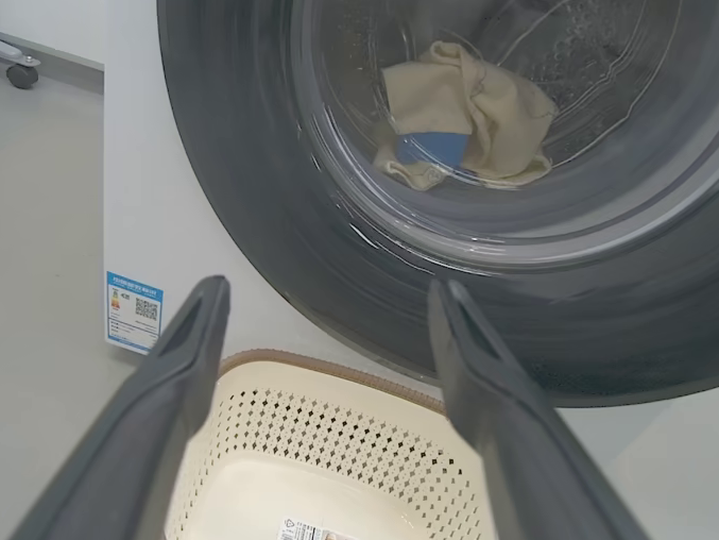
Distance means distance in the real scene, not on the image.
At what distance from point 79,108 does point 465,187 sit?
987mm

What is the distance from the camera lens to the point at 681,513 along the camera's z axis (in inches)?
27.91

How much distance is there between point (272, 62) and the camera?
1.276 feet

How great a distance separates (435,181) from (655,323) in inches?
8.61

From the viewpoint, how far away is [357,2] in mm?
405

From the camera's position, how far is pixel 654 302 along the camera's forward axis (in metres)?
0.406

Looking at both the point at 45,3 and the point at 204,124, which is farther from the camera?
the point at 45,3

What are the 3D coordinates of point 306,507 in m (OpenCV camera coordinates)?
(-0.057, 0.253, 0.555)

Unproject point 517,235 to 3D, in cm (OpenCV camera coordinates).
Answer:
(13.5, -3.0, 45.3)

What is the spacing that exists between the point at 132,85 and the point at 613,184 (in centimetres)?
40.1

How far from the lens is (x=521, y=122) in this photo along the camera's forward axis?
1.563ft

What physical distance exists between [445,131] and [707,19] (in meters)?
0.211

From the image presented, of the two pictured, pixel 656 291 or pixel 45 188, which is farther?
pixel 45 188

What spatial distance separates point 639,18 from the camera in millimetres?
390

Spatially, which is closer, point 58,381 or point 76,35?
point 58,381

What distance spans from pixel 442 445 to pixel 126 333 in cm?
37.5

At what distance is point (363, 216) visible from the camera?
1.457 ft

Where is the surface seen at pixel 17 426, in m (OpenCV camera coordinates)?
(-0.364, 0.168, 0.529)

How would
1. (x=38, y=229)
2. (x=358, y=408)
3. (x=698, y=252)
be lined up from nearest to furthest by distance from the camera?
(x=698, y=252) → (x=358, y=408) → (x=38, y=229)

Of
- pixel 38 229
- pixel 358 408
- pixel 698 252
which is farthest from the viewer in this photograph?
pixel 38 229

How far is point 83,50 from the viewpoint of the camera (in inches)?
43.25

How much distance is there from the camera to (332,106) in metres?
0.437

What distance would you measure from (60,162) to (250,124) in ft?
2.332
